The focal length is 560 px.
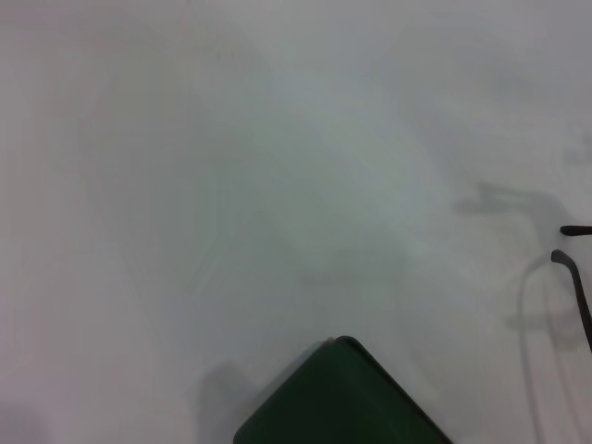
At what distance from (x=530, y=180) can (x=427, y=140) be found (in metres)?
0.072

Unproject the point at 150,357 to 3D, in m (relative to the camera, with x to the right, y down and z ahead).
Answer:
(-0.060, 0.057, 0.244)

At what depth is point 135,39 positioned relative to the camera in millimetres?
331

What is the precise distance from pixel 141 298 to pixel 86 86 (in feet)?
0.412

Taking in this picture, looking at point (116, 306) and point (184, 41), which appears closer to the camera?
point (116, 306)

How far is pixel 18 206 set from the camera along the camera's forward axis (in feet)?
0.861

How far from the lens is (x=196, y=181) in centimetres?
29.5

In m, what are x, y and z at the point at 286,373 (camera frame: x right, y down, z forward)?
(-0.002, 0.068, 0.257)

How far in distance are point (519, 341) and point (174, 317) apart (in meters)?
0.181

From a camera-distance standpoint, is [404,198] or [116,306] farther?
[404,198]

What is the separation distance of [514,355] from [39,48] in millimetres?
302

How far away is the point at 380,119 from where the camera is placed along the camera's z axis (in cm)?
35.4

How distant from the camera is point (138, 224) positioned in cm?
27.4

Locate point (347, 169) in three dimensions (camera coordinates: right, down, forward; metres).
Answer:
(0.033, -0.032, 0.327)

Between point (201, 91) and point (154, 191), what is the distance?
0.075 m

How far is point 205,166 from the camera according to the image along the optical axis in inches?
11.84

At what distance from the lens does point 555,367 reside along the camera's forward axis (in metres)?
0.300

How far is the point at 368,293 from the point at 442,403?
62mm

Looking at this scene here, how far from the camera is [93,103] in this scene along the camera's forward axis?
11.86 inches

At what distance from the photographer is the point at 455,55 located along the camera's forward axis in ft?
1.325

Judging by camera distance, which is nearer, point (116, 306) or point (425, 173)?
point (116, 306)
